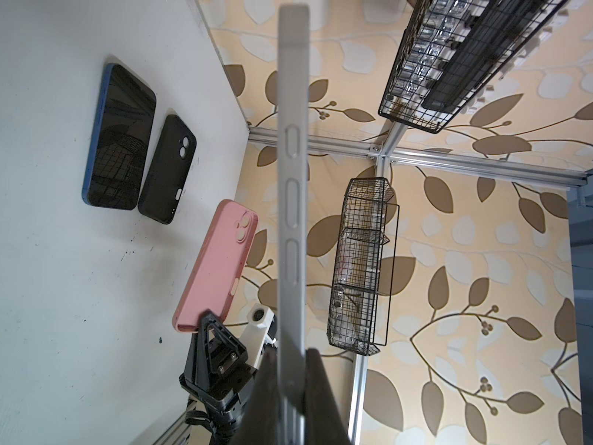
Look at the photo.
At what distance from the camera does the surface at x=232, y=137 appear?
about 61.8 cm

How much is the distance from the surface at x=10, y=406 to the surface at x=10, y=227?
about 15.4 cm

How far are the surface at x=485, y=127 and the surface at x=285, y=14 from each other?
about 71.9 cm

